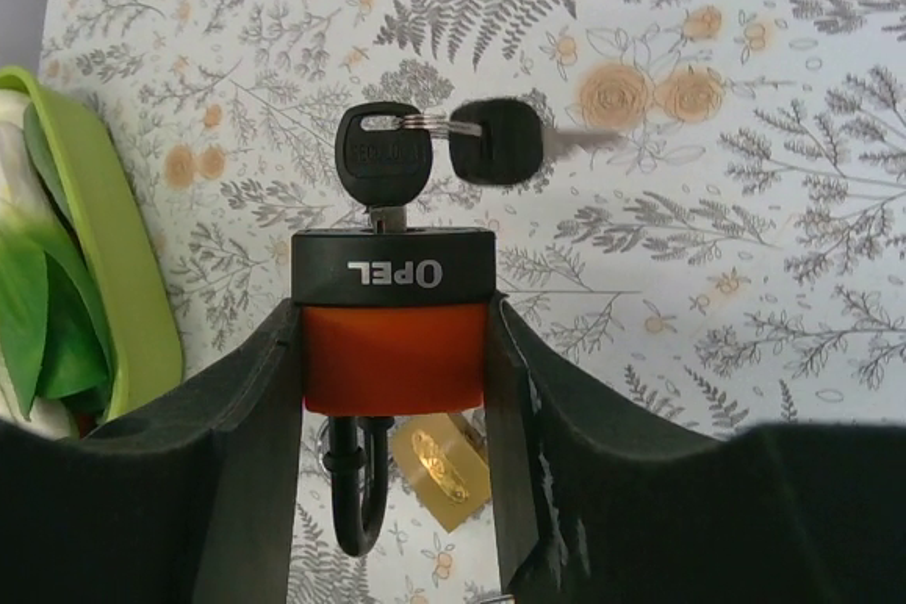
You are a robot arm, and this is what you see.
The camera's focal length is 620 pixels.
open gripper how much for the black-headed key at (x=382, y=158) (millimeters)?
I'd put it at 22 millimeters.
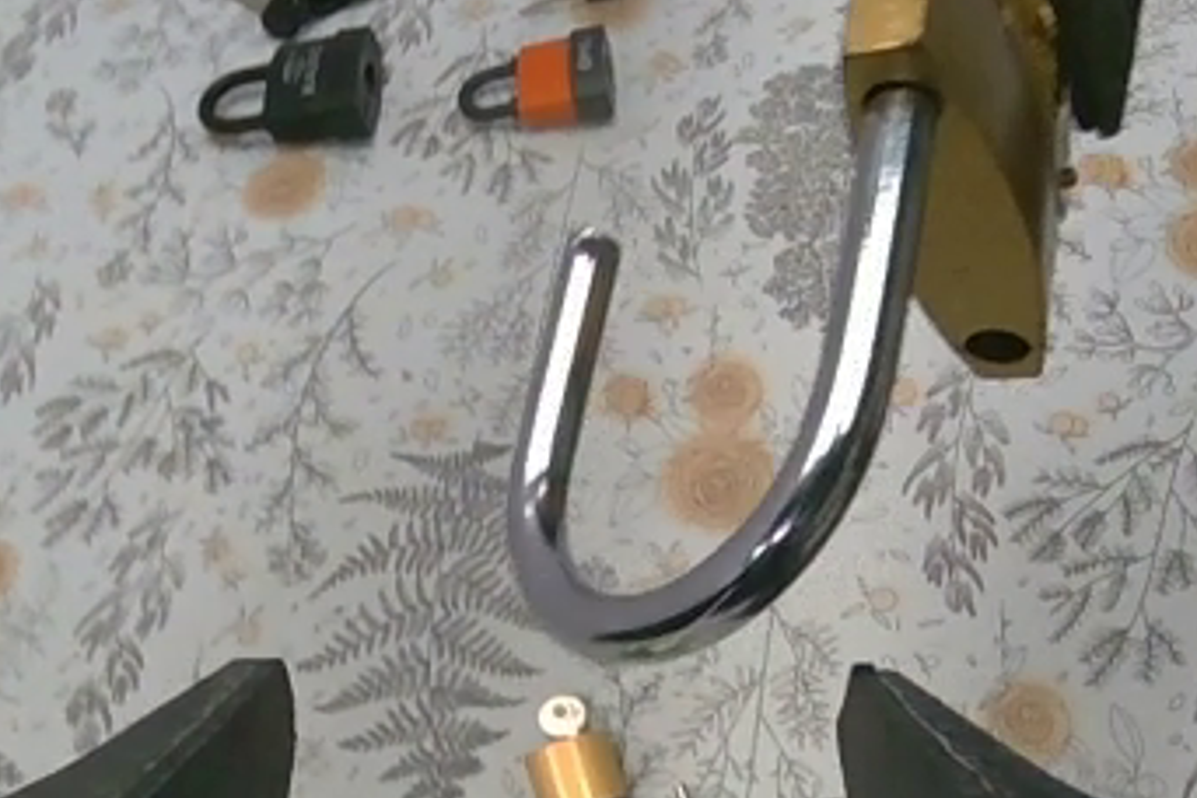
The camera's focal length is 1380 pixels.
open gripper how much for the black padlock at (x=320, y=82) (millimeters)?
I'd put it at 46 millimeters.
